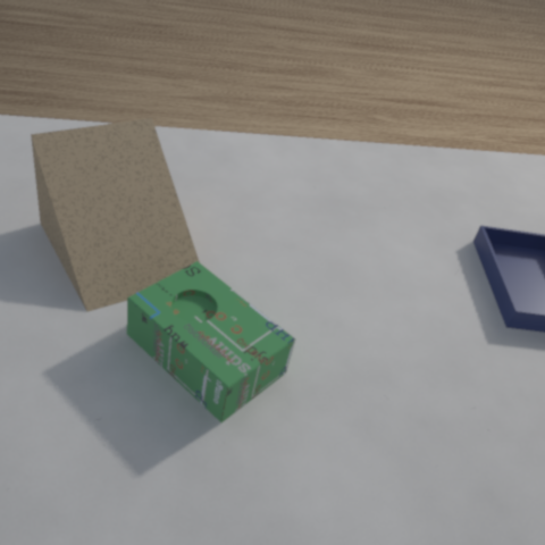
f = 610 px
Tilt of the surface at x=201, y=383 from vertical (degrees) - 0°
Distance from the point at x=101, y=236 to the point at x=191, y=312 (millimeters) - 66 mm
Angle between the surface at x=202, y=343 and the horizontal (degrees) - 0°
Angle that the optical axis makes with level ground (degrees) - 41°
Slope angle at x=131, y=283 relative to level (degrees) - 37°
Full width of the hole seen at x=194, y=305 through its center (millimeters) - 21 mm
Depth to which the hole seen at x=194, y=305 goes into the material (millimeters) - 4 mm
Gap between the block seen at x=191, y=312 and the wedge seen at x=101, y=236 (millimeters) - 10 mm
